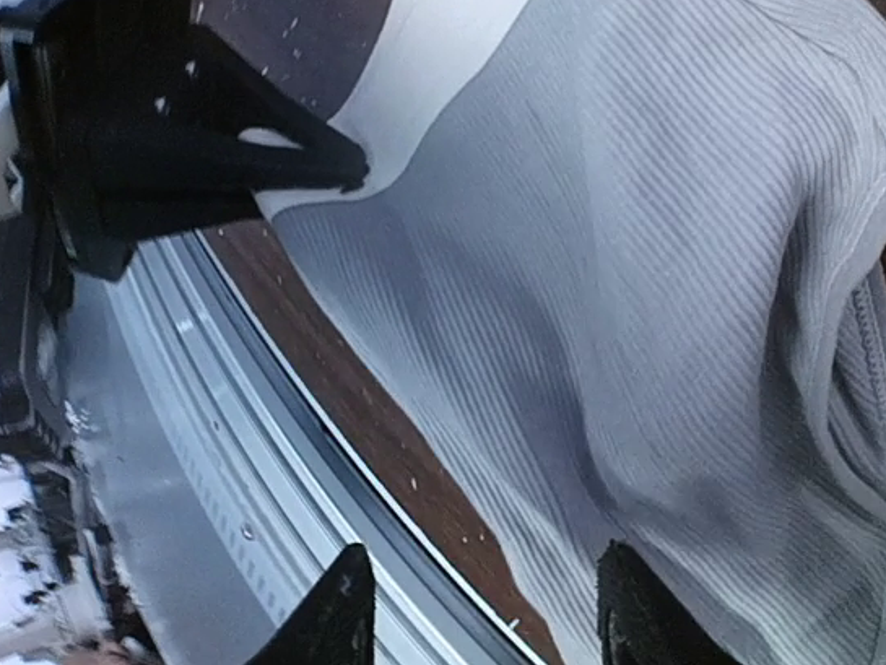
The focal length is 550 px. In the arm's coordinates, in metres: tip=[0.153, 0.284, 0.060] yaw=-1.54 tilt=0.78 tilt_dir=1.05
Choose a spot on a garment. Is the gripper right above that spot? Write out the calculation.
Garment: pixel (602, 265)
Going straight down, the gripper lands at: (591, 499)
Gap right in the image: about 0.002 m
Gap up in the image: about 0.056 m
Image right, in the arm's axes = (cos(yaw), sin(yaw)) = (cos(-1.54), sin(-1.54)) = (0.031, -1.000)
Image up, in the arm's axes = (-sin(yaw), cos(yaw)) = (1.000, 0.031)
Move = gap right * image right + gap up * image up = 0.002 * (0.031, -1.000) + 0.056 * (1.000, 0.031) = (0.056, 0.000) m
Goal = tip + move = (0.153, 0.284) + (0.056, 0.000) = (0.209, 0.284) m
Distance to move = sqrt(0.056^2 + 0.000^2) = 0.056 m
Lined up (within 0.02 m)? 0.056 >= 0.02, so no
